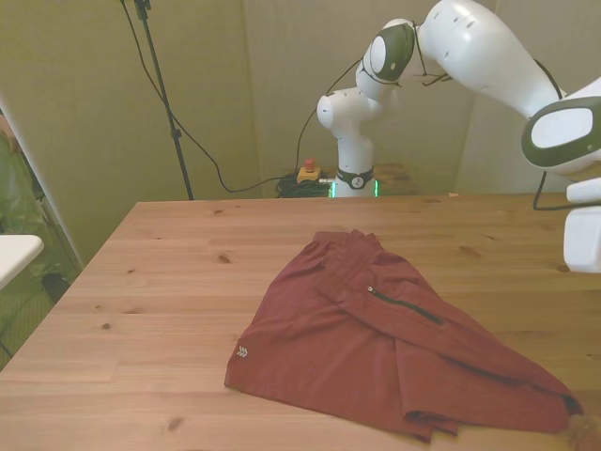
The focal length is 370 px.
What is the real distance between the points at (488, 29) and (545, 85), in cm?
12.9
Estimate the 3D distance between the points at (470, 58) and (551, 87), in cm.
13.5
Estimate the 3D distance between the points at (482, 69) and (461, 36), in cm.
6.4
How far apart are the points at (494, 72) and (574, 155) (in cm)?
21.6
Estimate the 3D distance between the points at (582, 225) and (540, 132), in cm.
14.5
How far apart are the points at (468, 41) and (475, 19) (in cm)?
3.9
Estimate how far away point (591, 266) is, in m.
0.378
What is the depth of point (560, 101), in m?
0.460
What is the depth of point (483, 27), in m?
0.571
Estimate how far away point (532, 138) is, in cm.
48.0
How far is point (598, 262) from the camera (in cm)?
37.4
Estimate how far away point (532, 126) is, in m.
0.482
